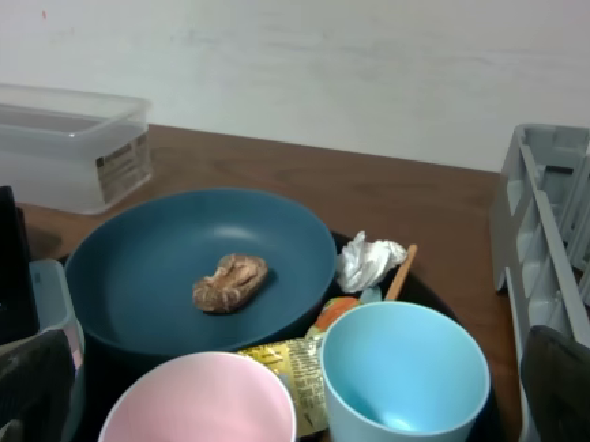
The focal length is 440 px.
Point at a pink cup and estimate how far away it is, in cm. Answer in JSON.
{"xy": [209, 404], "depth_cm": 21.2}
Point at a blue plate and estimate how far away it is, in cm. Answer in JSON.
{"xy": [157, 248], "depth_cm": 40.0}
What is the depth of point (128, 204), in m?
0.503
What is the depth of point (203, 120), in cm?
70.7
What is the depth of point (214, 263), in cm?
39.5
